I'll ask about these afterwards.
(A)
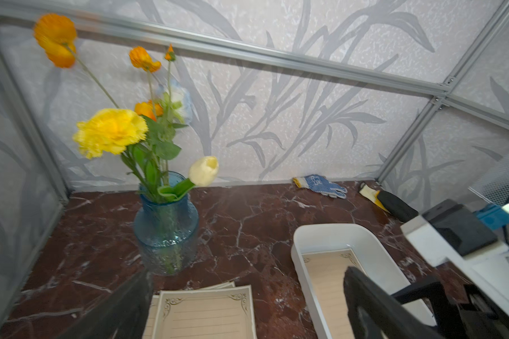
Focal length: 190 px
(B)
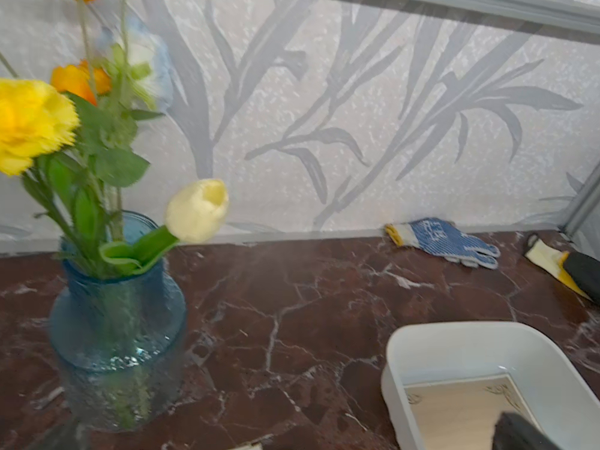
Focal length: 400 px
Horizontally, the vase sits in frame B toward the left.
